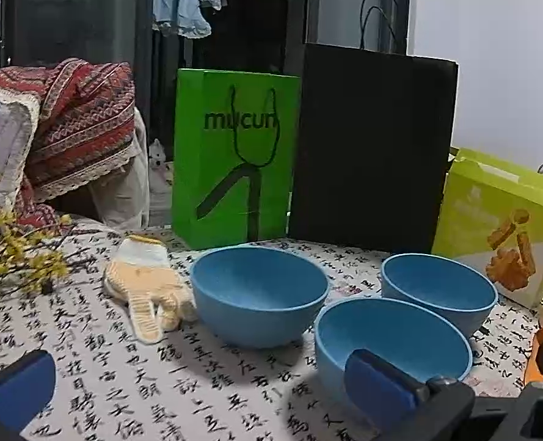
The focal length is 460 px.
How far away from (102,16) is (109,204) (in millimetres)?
1136

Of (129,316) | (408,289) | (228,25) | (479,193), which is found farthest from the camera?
(228,25)

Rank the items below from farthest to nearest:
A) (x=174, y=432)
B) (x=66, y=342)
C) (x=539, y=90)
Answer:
(x=539, y=90) > (x=66, y=342) > (x=174, y=432)

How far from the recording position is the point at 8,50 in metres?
1.66

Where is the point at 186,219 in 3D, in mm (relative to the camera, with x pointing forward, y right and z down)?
(729, -136, -2)

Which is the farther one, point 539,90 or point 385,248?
point 539,90

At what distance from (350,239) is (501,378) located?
1.262 ft

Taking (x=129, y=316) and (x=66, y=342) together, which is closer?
(x=66, y=342)

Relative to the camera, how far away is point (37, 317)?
48.0 cm

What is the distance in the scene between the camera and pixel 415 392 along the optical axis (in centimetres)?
10.4

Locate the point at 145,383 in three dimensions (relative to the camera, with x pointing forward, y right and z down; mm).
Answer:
(408, -119, 157)

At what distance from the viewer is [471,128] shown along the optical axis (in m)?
2.86

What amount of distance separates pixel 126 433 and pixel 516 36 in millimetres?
3058

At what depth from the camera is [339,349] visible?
0.45 metres

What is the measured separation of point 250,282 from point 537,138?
263.6 cm

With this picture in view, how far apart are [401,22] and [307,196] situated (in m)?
2.50

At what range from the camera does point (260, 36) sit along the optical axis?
339.1 centimetres

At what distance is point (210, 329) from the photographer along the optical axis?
47.6cm

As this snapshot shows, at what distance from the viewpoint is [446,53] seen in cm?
290.8

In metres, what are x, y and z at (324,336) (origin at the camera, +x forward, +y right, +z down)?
(0.426, 0.052, 0.109)

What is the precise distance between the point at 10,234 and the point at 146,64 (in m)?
1.75

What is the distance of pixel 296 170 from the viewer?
2.510 feet
